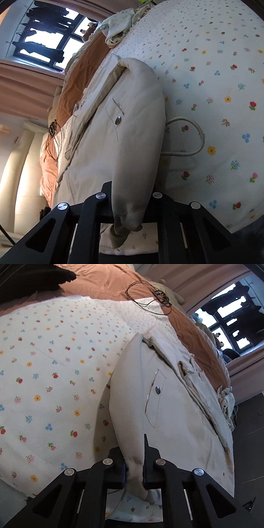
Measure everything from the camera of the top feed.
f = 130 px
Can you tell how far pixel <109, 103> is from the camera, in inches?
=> Around 10.8 inches.
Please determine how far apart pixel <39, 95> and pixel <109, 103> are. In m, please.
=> Just about 1.781 meters.
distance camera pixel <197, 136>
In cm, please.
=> It's about 10.0 centimeters away.
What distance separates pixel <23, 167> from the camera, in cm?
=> Somewhere near 106.1 centimeters.
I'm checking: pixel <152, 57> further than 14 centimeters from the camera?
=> yep
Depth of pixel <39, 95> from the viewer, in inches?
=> Approximately 55.0 inches.
